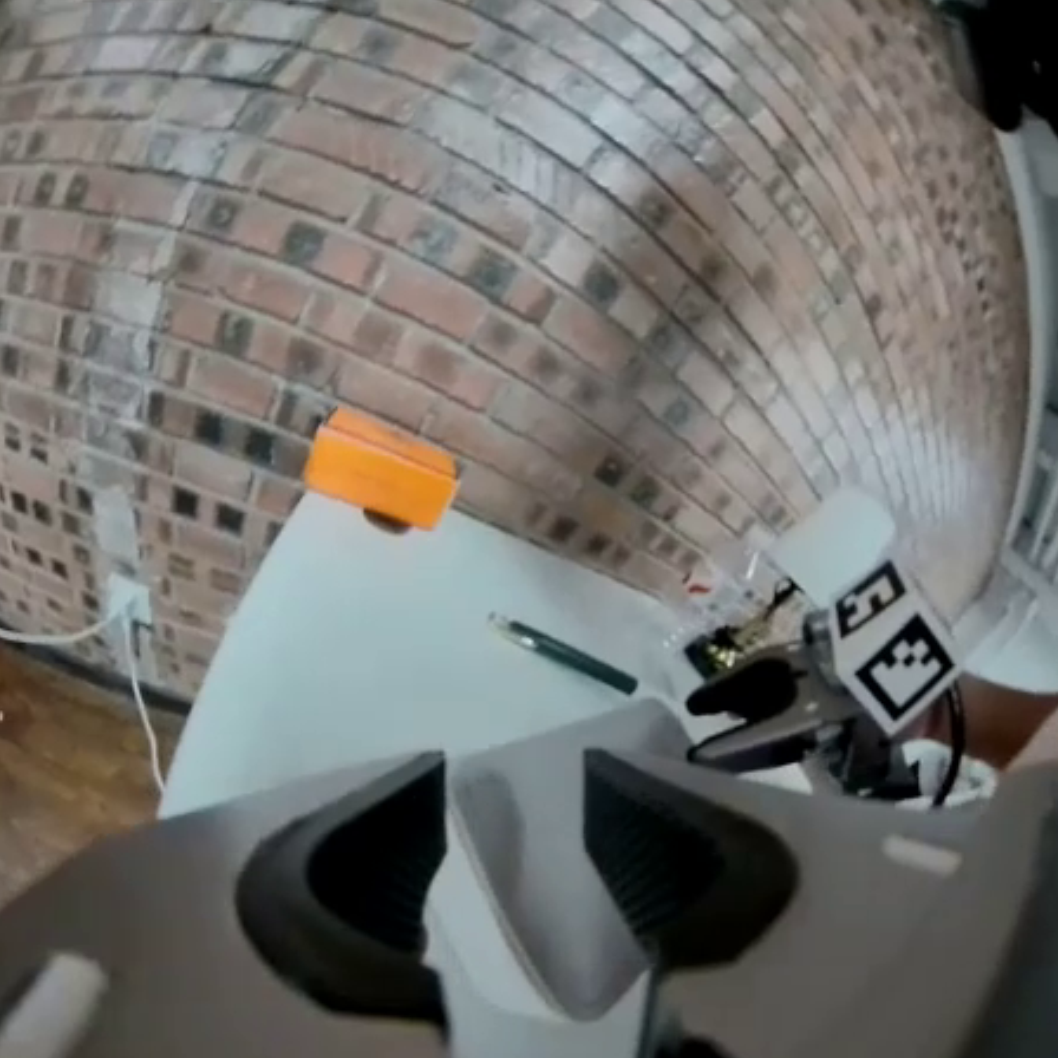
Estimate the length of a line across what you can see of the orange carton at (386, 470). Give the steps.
Real span ~ 15.6 cm
Edges: (315, 444), (455, 495)
Span in pixels = sqrt((455 - 315)**2 + (495 - 444)**2) = 149 px
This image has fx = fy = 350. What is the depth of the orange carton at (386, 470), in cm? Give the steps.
Distance = focal length * real span / span in pixels = 350 * 15.6 / 149 = 36.6 cm
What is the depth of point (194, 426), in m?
0.347
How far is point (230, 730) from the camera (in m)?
0.153
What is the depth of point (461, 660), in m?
0.291
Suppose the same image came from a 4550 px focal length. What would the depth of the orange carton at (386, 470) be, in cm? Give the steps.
Distance = focal length * real span / span in pixels = 4550 * 15.6 / 149 = 476.4 cm
